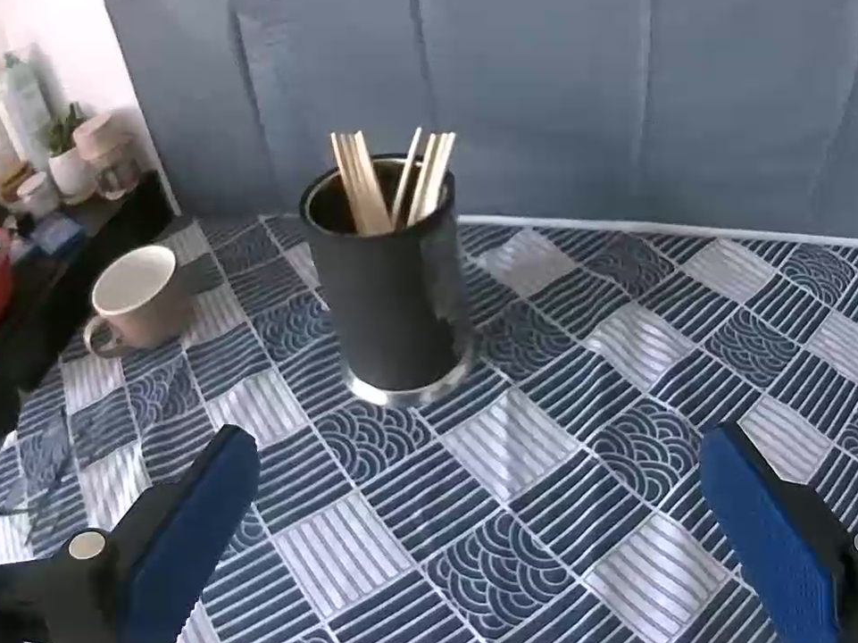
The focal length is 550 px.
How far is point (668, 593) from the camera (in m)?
0.294
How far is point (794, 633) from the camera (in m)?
0.063
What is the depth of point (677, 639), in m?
0.268
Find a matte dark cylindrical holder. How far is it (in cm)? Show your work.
Pixel: (395, 299)
Opposite edges: (322, 294), (461, 277)
Apparent size = sqrt((461 - 322)^2 + (294 - 277)^2) = 140 px
Real size: about 9.9 cm
Distance from the camera = focal length * real size / apparent size = 550 * 9.9 / 140 = 38.9 cm
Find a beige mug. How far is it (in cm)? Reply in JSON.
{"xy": [148, 315], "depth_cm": 45.2}
